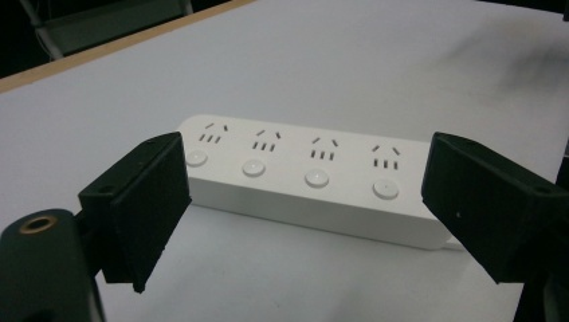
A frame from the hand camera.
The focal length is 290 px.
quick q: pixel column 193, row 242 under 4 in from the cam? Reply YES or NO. NO
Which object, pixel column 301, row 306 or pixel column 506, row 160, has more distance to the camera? pixel column 301, row 306
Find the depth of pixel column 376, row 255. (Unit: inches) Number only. 7.1
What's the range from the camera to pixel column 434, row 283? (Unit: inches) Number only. 6.5
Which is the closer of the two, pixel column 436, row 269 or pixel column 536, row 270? pixel column 536, row 270
